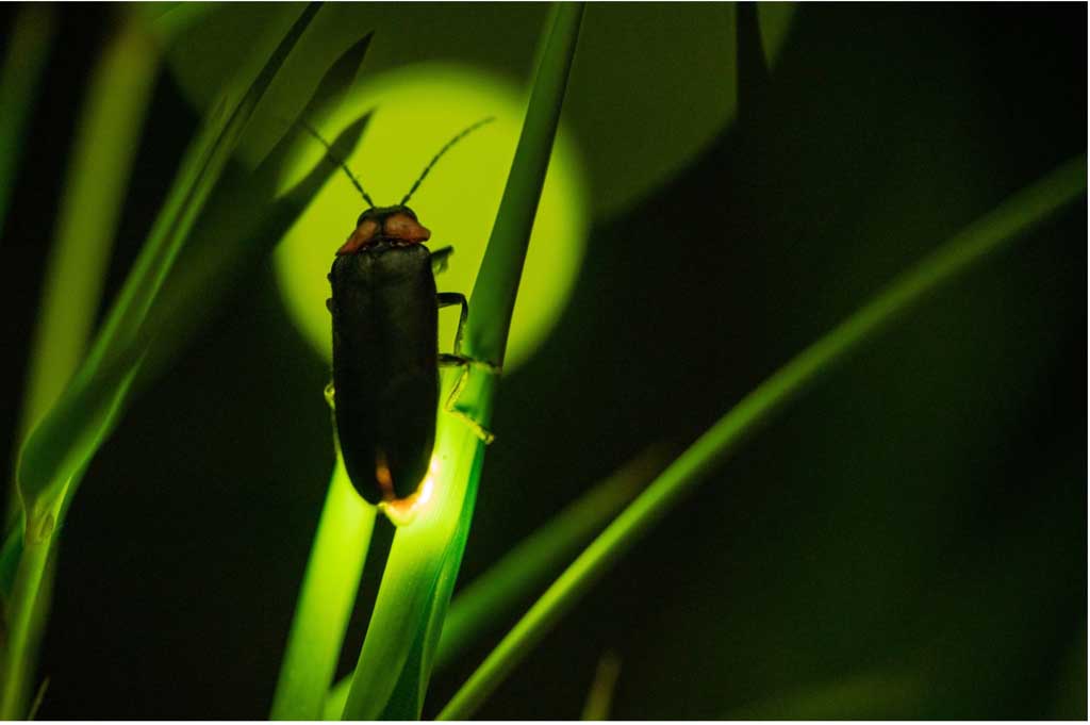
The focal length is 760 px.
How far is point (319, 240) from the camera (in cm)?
4.9
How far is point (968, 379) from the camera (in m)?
0.049
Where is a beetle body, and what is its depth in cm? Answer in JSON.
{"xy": [390, 350], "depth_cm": 3.3}
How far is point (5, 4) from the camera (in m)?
0.042
